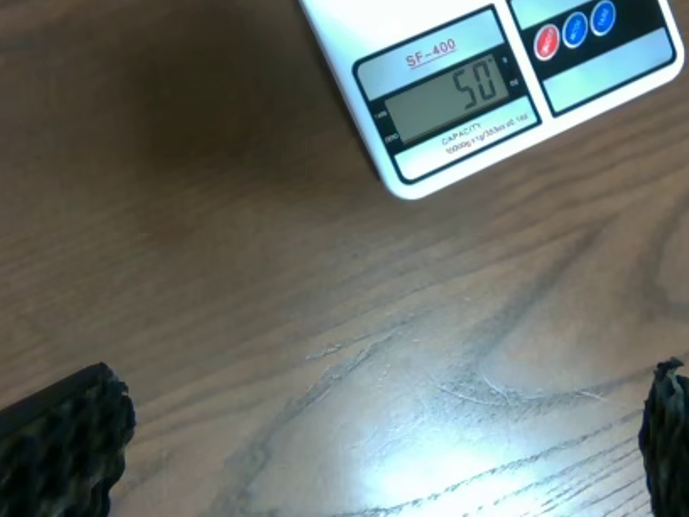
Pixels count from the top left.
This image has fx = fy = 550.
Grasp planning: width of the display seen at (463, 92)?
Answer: The width of the display seen at (463, 92) is 0.7 inches.
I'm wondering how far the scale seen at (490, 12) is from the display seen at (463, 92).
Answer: The display seen at (463, 92) and the scale seen at (490, 12) sit about 1.4 inches from each other.
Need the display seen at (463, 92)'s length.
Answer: The overall length of the display seen at (463, 92) works out to 2.0 inches.
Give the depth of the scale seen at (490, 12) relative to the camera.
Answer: The z-distance from the camera to the scale seen at (490, 12) is 9.1 inches.
